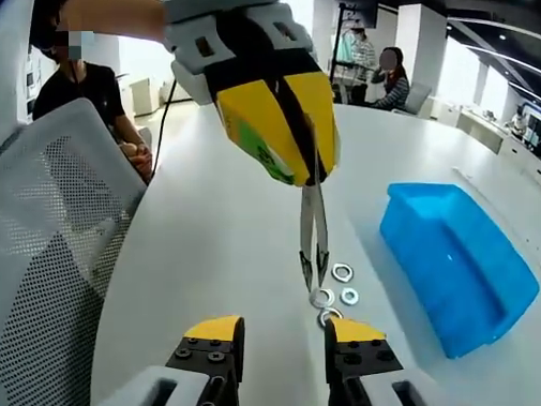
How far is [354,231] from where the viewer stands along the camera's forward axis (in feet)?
0.705

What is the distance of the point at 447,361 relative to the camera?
0.323 feet

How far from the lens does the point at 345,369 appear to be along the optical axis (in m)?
0.058

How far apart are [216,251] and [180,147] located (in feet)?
0.850

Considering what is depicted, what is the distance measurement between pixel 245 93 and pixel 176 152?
31.9 cm

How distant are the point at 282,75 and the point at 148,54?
4660mm

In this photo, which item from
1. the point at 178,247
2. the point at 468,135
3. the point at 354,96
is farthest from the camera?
the point at 354,96

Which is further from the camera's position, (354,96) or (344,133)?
(354,96)

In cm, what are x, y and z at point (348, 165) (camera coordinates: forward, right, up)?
(33.1, 11.9, 5.9)

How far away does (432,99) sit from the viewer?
8.376ft

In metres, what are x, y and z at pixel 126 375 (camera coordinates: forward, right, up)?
(0.096, -0.101, -0.113)

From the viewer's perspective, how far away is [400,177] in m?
0.313

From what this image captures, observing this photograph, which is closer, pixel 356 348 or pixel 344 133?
pixel 356 348

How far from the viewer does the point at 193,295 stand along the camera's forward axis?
15.6cm

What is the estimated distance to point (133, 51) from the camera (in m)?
2.942

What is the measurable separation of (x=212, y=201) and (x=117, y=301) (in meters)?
0.148

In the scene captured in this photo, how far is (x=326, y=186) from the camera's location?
0.279m

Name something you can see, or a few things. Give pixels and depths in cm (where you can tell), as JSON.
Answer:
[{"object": "blue container", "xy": [456, 267], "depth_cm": 11.2}, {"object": "mesh office chair", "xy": [39, 267]}]
